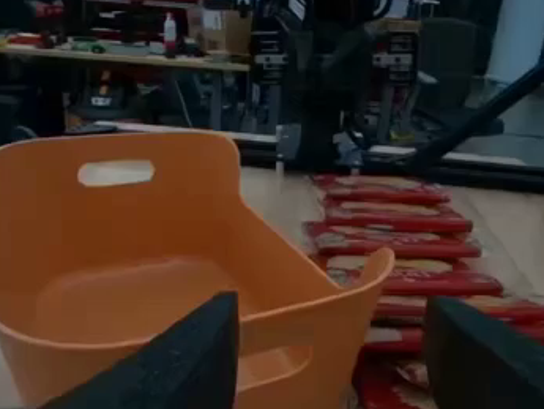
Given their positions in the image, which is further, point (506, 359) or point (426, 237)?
point (426, 237)

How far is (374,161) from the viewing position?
772mm

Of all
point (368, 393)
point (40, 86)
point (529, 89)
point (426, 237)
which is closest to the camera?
point (368, 393)

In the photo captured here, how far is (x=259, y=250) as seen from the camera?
0.391 metres

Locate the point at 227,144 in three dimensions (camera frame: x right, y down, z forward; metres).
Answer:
(-0.037, -0.050, 0.438)

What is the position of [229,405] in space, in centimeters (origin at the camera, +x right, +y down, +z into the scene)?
(-0.8, 3.7, 9.3)

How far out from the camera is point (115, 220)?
17.33 inches

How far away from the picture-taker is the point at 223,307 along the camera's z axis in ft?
0.310

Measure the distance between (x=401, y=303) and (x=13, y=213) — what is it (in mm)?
284

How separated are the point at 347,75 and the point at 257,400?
398mm

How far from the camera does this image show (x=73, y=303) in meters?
0.397

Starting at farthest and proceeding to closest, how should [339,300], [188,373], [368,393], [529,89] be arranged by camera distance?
[529,89]
[368,393]
[339,300]
[188,373]

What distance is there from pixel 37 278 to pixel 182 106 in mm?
3167

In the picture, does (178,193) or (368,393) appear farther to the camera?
(178,193)

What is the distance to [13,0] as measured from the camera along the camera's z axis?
3.661 metres

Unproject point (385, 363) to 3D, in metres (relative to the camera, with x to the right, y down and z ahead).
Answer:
(0.072, 0.101, 0.317)

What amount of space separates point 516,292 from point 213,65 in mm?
2763

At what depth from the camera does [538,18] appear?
4.396 m

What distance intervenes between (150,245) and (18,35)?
3.405 metres

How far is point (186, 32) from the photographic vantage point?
343.8 centimetres

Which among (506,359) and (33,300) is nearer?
(506,359)

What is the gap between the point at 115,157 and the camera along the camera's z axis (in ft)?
1.415

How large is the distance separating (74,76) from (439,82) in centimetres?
240.9
